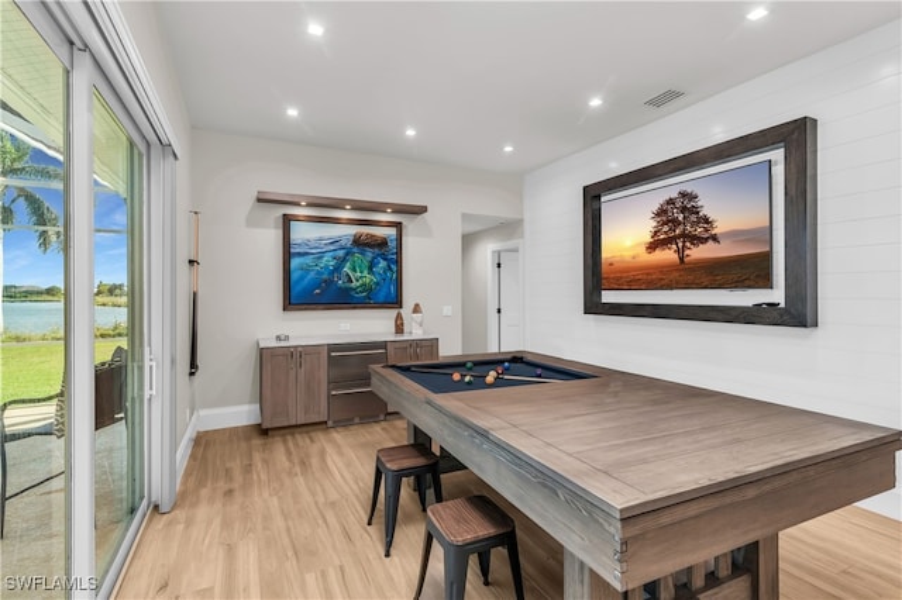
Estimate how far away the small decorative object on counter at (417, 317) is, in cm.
510.9
